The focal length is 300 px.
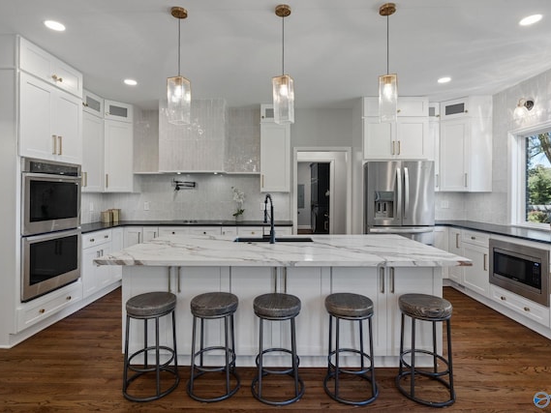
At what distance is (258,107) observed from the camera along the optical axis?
4707mm

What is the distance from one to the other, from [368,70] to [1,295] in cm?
412

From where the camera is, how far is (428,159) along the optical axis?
4.21 m

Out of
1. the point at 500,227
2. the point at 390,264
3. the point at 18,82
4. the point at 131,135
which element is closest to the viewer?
the point at 390,264

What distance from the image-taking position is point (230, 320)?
209cm

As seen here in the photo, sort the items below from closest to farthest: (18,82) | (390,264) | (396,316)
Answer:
(390,264)
(396,316)
(18,82)

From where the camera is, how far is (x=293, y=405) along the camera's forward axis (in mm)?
1857

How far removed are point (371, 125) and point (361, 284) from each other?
269cm

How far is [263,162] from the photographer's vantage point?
4.52 metres

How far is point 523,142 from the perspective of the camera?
12.3ft

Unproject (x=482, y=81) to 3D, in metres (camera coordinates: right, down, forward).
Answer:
(2.52, -1.52, 3.59)

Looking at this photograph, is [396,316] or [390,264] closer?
[390,264]

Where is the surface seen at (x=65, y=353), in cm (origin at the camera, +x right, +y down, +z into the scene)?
(-174, 122, 253)

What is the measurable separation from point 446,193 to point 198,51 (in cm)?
402

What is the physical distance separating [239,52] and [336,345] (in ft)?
8.92

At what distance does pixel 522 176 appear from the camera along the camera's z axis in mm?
3775

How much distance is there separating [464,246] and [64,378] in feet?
14.3

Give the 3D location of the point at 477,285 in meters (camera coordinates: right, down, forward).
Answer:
(2.47, 0.97, 3.61)

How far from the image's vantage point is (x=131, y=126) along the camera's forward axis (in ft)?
15.0

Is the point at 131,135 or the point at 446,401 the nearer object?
the point at 446,401

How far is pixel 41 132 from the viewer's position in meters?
2.84

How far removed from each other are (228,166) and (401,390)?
367 cm

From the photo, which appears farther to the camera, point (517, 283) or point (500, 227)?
point (500, 227)
